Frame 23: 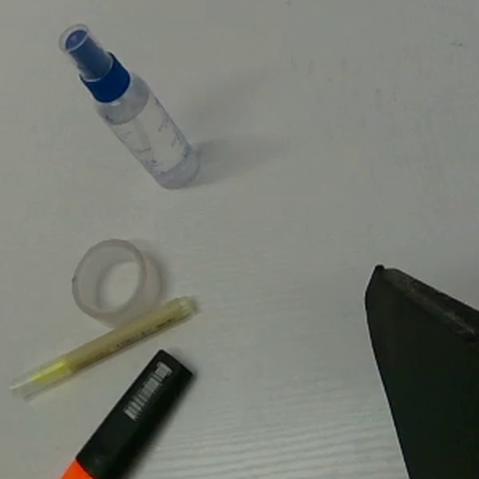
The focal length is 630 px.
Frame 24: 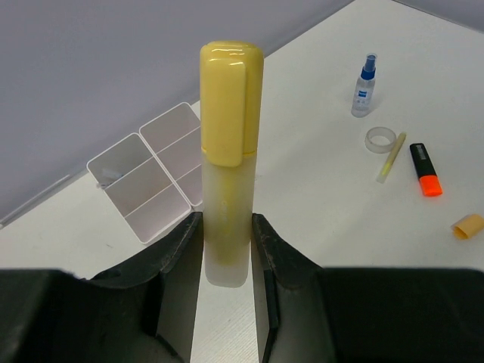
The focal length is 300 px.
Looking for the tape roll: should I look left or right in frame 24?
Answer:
Right.
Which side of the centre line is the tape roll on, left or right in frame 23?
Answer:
Left.
